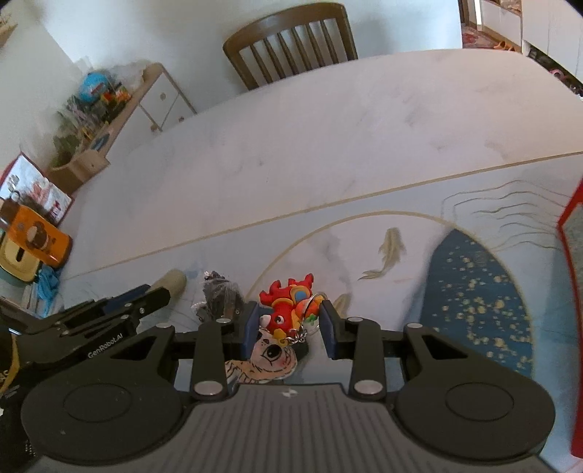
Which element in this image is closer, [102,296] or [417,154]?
[417,154]

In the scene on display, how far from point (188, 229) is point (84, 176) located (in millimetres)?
566

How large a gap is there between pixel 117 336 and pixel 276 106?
14.37 inches

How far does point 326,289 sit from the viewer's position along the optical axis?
0.704ft

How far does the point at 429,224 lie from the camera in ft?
0.677

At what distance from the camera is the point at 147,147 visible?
496 mm

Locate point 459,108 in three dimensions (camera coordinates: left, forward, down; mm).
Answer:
(-206, 253, -163)

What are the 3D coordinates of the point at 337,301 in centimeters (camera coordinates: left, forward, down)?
(-3.8, 20.6, 4.6)

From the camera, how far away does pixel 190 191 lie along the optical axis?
0.349m

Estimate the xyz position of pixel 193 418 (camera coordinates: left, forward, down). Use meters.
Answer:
(0.019, 0.045, 0.036)

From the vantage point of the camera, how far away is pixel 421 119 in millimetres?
265

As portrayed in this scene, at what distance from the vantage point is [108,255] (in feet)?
1.198

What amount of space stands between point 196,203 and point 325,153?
0.561 ft

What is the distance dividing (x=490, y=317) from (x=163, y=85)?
119.1 centimetres

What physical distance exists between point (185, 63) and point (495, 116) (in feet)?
3.698

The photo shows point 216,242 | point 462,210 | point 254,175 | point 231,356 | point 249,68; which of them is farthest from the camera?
point 249,68

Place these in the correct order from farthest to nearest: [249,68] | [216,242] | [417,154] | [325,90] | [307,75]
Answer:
[249,68] → [307,75] → [325,90] → [216,242] → [417,154]

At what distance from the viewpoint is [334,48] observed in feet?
2.638

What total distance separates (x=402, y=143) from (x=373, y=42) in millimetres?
957

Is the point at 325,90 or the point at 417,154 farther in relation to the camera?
the point at 325,90

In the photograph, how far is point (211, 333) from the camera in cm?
8.6

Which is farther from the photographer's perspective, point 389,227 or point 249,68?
point 249,68

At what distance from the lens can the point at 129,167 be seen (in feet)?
1.609
